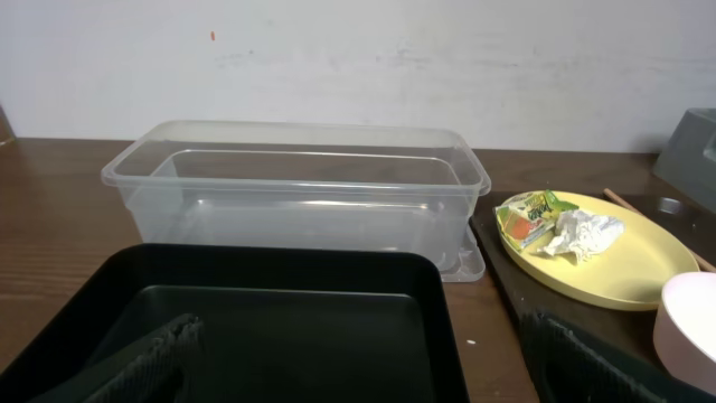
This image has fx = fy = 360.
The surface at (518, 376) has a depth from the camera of 10.3 inches.
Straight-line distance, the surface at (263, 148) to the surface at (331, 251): 6.3 inches.
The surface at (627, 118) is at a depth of 23.6 inches.
